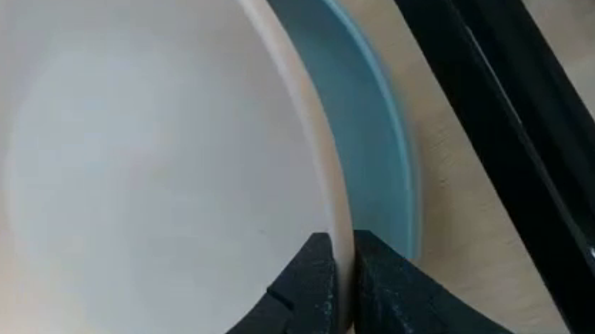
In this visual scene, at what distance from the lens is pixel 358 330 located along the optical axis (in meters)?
0.089

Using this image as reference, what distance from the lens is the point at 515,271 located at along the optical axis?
14.0 cm

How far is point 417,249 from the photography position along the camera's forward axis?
0.154 meters

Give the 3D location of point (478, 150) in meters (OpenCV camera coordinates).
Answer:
(0.045, -0.004, 0.116)

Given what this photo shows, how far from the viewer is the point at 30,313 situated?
6.89 inches

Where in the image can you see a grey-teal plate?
(387, 160)

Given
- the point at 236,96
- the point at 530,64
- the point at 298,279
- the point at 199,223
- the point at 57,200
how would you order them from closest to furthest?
the point at 298,279 → the point at 236,96 → the point at 199,223 → the point at 57,200 → the point at 530,64

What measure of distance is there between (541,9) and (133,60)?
23.2cm

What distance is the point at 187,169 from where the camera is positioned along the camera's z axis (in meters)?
0.135

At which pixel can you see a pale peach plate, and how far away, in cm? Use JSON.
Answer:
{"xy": [104, 130], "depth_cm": 15.0}

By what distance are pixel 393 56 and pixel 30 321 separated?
167mm

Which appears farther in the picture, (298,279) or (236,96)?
(236,96)

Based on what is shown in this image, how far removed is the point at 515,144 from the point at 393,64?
5.9 centimetres

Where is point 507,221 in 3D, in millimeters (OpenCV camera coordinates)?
(65, 17, 142)

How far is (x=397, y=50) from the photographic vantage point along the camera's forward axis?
15.8cm

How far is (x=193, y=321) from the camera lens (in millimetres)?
142

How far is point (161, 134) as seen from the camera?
0.138m

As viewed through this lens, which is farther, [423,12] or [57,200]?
[57,200]
